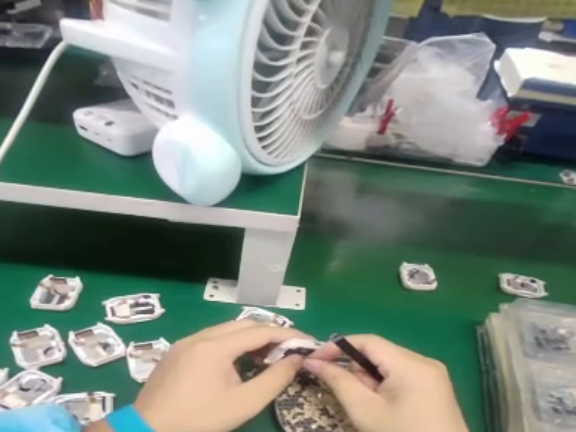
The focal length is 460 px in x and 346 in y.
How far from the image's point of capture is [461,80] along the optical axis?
2.533ft

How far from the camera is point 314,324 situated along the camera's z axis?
0.85 meters

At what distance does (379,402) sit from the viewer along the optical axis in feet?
0.86

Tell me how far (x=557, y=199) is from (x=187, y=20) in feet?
2.46

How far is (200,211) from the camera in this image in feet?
1.15

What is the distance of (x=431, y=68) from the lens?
2.494 ft

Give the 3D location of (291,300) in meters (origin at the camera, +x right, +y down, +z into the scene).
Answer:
(0.003, 0.109, 0.452)

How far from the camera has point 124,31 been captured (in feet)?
0.97

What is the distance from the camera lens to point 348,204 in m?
0.84

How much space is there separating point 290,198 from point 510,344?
0.807ft

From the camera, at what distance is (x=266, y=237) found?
0.38 m

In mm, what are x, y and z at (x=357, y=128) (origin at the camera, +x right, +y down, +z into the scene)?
(107, -172, 800)

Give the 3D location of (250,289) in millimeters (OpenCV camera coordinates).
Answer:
(-35, 87, 421)

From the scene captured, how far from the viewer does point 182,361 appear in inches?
10.77
